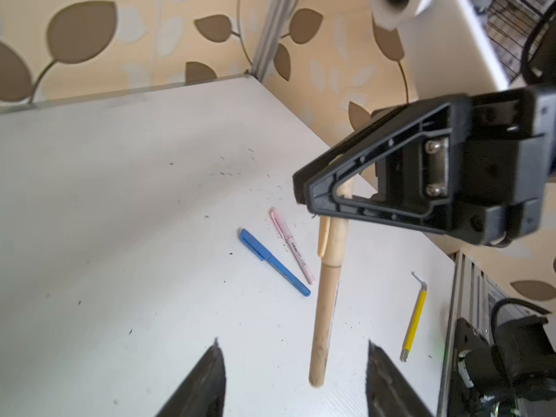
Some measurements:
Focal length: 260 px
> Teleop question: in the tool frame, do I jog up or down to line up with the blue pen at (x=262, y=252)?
Go down.
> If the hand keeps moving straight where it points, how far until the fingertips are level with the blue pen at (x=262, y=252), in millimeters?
Estimated 261mm.
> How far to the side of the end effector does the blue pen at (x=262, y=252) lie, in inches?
Should be 1.8in left.
